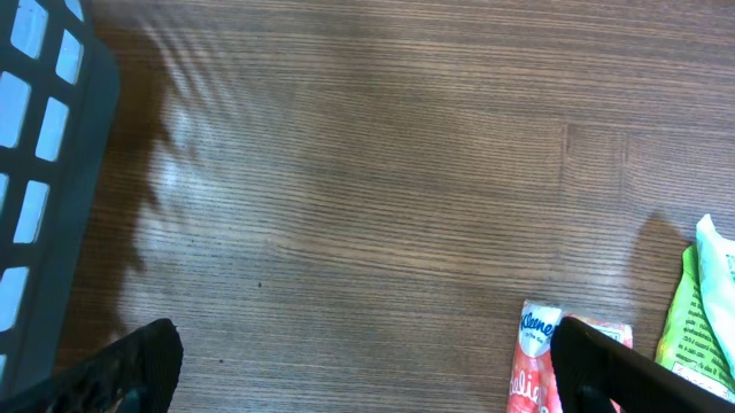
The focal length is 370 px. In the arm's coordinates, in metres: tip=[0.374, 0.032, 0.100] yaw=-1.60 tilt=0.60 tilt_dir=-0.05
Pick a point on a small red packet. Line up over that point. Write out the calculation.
Small red packet: at (534, 394)
Going straight down, the gripper lands at: (365, 297)
Offset right in the picture ≈ 0.079 m
Offset up in the picture ≈ -0.041 m
Picture right, in the arm's axes = (cos(yaw), sin(yaw)) = (cos(-1.60), sin(-1.60)) = (-0.029, -1.000)
Picture up, in the arm's axes = (-sin(yaw), cos(yaw)) = (1.000, -0.029)
Move = offset right × picture right + offset up × picture up = 0.079 × (-0.029, -1.000) + (-0.041) × (1.000, -0.029) = (-0.043, -0.078) m
New position = tip + move = (0.374, 0.032) + (-0.043, -0.078) = (0.331, -0.046) m
Distance to move = √((-0.043)² + (-0.078)²) = 0.089 m
Lined up before the move (within 0.02 m)? 0.089 ≥ 0.02, so no
